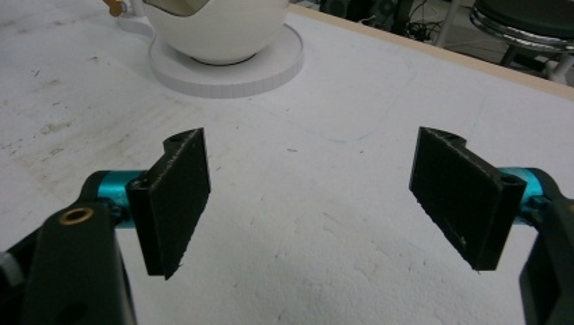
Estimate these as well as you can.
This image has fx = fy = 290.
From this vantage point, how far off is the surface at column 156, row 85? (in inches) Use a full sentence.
The camera sees the surface at column 156, row 85 at a depth of 11.2 in.

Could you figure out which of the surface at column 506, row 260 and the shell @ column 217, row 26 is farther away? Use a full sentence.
Of the pair the surface at column 506, row 260 and the shell @ column 217, row 26, the one farther out is the shell @ column 217, row 26.

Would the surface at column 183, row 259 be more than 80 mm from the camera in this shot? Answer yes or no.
yes

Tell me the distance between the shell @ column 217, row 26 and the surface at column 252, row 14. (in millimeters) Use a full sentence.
The distance from the shell @ column 217, row 26 to the surface at column 252, row 14 is 30 mm.

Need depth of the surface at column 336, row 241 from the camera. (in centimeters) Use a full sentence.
Measured from the camera, the surface at column 336, row 241 is 17.9 cm away.

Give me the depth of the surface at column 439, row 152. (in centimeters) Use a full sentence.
Looking through the camera, the surface at column 439, row 152 is about 9.7 cm away.

